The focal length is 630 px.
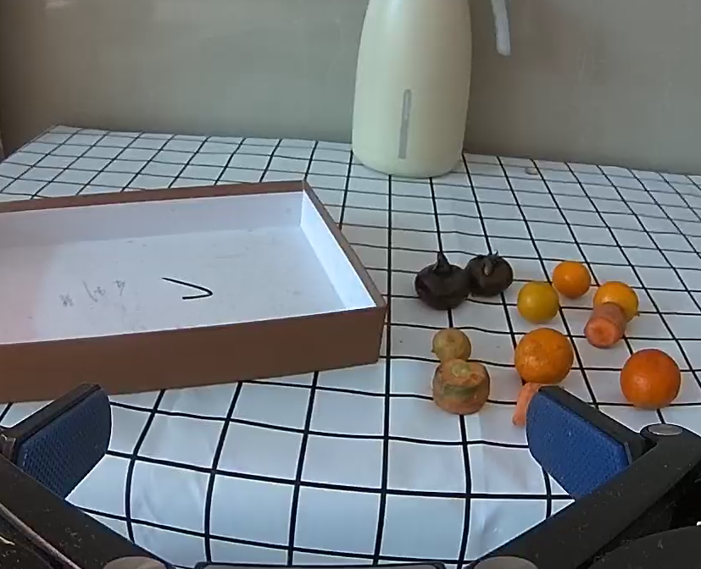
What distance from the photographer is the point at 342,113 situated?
79.0 centimetres

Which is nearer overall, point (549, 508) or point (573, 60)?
point (549, 508)

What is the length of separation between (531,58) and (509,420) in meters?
0.530

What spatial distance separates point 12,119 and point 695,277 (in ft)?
2.940

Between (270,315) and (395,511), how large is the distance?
18.7 centimetres

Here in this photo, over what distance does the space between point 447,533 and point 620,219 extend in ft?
1.490

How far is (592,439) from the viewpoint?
0.112 metres

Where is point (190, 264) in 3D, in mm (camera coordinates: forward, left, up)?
(510, 131, 16)

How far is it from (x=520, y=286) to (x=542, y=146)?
34.8cm

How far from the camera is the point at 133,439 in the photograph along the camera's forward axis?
34.4 centimetres

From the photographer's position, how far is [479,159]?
2.552ft

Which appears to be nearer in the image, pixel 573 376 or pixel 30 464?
pixel 30 464

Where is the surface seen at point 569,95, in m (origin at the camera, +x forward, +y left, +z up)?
(0.760, -0.284, 0.240)

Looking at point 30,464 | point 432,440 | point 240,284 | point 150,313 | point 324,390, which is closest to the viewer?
point 30,464

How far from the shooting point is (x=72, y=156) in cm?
70.7

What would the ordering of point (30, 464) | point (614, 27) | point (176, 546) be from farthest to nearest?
point (614, 27) → point (176, 546) → point (30, 464)

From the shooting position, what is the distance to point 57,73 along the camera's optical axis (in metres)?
0.776

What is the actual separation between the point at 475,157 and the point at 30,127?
0.625 meters

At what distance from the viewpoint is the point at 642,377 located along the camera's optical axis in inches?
14.94

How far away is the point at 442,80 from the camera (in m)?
0.653

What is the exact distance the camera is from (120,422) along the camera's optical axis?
1.164 feet

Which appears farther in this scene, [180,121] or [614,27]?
[180,121]

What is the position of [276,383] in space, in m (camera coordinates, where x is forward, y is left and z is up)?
(0.400, 0.047, -0.064)
